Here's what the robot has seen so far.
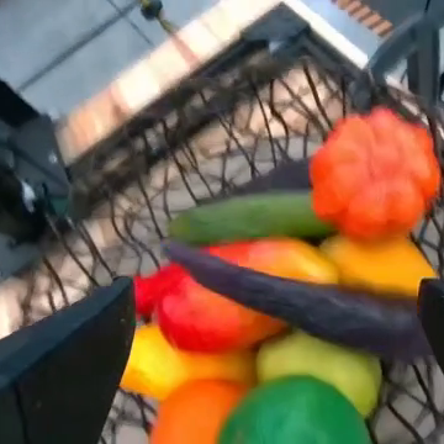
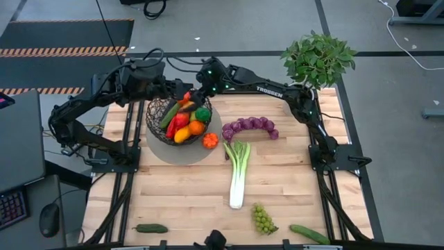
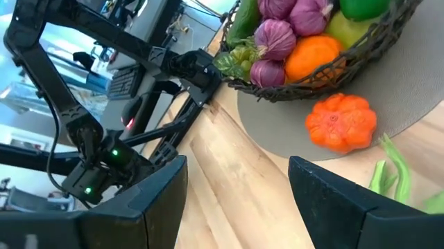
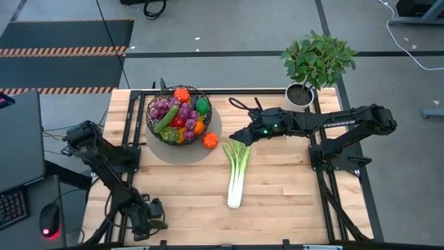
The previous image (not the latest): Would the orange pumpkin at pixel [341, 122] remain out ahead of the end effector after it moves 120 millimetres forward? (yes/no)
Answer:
Yes
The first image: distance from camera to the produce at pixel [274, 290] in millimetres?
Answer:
213
